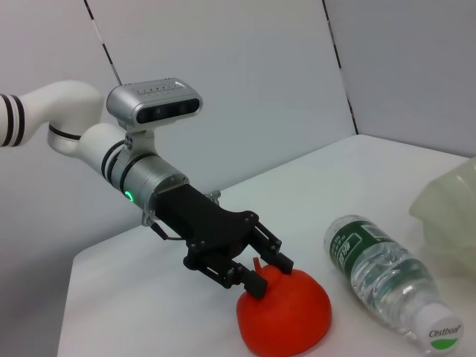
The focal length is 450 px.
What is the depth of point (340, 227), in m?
0.455
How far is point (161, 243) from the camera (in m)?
0.725
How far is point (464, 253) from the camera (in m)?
0.397
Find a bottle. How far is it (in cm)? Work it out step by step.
Location: (392, 282)
Edges: (370, 311), (417, 258)
Span in pixels = sqrt((417 - 370)**2 + (311 - 258)**2) = 71 px
True span ~ 5.9 cm
Distance from the camera = focal length * true span / span in pixels = 450 * 5.9 / 71 = 37.4 cm
